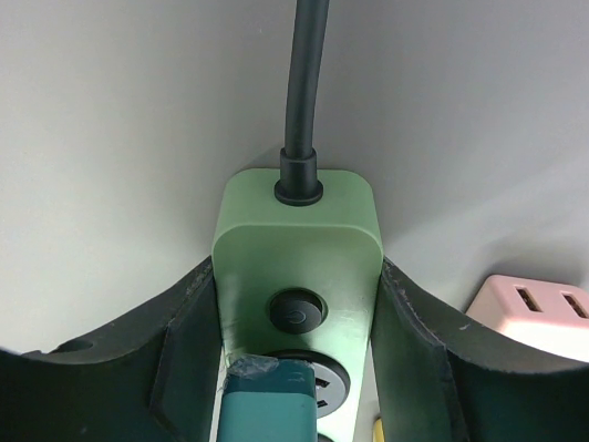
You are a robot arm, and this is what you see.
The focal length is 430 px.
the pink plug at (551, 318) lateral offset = Right 8 cm.
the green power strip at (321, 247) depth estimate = 11 cm.
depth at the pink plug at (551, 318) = 14 cm.
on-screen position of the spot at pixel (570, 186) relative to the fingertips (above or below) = Above.
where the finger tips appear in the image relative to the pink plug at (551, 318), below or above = Above.
